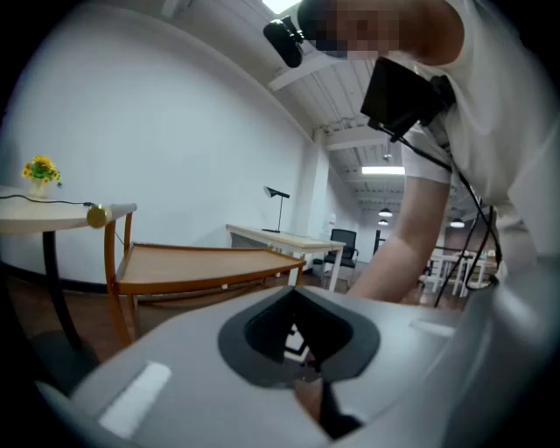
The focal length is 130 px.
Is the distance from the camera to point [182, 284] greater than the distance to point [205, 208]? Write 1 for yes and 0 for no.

0

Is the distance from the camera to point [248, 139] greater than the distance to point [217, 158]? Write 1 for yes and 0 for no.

1

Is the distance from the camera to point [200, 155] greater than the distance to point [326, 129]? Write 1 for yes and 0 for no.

0

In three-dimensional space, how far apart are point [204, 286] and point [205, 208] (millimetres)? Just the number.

1092

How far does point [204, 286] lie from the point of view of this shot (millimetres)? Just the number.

235

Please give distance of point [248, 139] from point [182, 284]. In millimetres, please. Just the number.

1626

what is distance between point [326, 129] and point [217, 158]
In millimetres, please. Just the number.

2435

